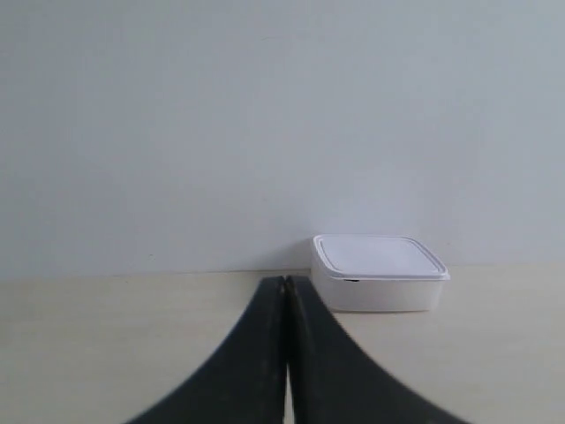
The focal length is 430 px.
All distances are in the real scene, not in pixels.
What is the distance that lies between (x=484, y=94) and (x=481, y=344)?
362mm

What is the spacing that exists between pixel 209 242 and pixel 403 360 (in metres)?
0.320

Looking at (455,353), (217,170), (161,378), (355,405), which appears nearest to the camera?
(355,405)

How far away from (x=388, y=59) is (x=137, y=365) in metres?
0.511

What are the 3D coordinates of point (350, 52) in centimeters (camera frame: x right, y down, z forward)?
(9.7, -19.4, 60.5)

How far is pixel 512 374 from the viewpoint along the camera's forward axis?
0.521 meters

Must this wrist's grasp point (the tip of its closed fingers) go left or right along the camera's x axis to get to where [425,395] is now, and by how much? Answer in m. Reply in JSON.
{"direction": "right", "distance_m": 0.156}

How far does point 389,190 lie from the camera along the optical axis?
27.46 inches

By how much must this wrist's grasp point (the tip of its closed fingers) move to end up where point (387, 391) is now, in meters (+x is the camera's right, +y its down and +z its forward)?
(0.014, -0.002, -0.054)

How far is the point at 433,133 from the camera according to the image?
67.5cm

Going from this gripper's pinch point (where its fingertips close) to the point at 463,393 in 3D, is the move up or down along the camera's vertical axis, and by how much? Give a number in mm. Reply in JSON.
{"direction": "down", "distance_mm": 190}

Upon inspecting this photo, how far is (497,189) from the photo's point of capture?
737mm

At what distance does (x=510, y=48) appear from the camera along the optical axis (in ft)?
2.128

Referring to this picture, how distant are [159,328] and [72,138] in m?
0.272

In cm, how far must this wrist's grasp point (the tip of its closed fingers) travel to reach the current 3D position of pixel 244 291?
54.3

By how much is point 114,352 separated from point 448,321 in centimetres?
44.0

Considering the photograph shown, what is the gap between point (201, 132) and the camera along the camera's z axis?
605 millimetres

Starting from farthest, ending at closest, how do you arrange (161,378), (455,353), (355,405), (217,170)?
(217,170), (455,353), (161,378), (355,405)

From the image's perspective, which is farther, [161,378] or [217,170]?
[217,170]

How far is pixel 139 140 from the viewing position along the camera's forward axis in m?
0.592

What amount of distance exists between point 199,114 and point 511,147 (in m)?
0.501

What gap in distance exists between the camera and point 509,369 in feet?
1.738

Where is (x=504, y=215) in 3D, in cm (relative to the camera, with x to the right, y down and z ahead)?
(38.7, 3.9, 75.9)

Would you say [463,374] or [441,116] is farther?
[441,116]

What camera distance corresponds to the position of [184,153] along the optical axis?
611 millimetres

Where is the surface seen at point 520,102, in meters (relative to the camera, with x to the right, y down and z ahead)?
(0.374, -0.140, 0.685)

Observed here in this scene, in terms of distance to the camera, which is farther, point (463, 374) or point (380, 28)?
point (380, 28)
